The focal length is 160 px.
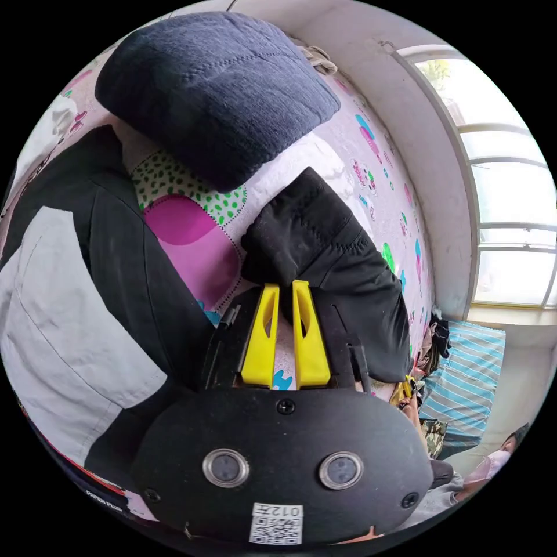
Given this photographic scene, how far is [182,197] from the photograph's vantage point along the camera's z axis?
171mm

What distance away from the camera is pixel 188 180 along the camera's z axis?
172 mm

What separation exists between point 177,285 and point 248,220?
140 mm

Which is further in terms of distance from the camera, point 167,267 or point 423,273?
point 423,273

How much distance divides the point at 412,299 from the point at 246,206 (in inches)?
41.10

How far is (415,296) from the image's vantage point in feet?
2.731

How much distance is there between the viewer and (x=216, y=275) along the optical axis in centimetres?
20.4

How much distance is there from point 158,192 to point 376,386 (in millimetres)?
917

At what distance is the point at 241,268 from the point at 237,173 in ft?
0.412

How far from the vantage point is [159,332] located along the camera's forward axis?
0.405ft

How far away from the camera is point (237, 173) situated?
13.4 centimetres

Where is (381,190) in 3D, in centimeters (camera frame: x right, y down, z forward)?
(40.0, -37.2, 51.7)

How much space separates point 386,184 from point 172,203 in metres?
0.799

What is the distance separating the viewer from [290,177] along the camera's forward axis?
0.266 meters

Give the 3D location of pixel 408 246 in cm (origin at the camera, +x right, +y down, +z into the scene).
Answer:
(68.6, -19.9, 71.3)

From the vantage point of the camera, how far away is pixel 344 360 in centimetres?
6.7

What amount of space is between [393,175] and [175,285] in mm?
1065

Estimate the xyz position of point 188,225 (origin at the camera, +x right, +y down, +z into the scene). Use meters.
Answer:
(-0.118, -0.072, 0.181)

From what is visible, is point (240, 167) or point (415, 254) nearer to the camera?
point (240, 167)

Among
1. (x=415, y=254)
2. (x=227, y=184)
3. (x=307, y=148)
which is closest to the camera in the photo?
(x=227, y=184)

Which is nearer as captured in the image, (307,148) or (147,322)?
(147,322)

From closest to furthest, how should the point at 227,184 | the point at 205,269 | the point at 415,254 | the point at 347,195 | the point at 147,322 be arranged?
the point at 147,322 → the point at 227,184 → the point at 205,269 → the point at 347,195 → the point at 415,254

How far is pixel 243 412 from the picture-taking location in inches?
1.74
